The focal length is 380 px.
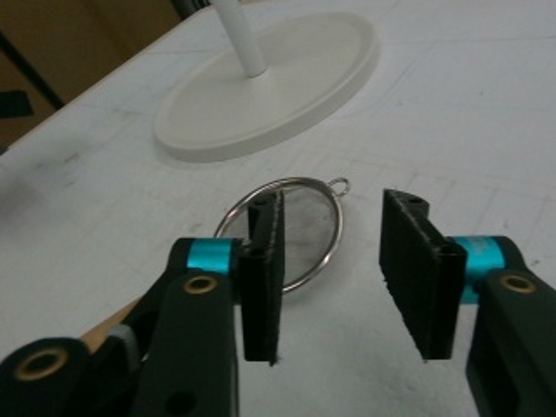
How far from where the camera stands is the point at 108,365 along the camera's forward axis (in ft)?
0.204

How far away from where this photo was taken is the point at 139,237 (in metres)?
0.248

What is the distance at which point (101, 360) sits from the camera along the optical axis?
2.43 inches

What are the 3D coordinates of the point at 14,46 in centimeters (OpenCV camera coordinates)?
(-113.0, -69.9, 166.4)

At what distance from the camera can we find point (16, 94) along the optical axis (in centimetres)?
34.6

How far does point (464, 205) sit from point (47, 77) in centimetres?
206.0

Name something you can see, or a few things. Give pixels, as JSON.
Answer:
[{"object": "small ring", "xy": [339, 185]}]

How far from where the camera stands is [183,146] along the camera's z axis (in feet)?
0.946

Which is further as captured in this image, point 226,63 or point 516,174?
point 226,63

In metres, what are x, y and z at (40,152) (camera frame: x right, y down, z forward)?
(-0.277, -0.066, 0.452)

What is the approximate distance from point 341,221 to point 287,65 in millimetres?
191

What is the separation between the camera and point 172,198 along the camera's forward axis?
0.264 metres

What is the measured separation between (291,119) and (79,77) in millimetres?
1942

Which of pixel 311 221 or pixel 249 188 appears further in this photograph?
pixel 249 188

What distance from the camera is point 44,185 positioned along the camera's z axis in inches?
14.86

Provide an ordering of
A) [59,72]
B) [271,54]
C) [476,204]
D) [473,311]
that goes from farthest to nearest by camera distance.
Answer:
[59,72]
[271,54]
[476,204]
[473,311]

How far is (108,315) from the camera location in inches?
8.23

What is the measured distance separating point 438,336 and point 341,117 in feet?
0.654
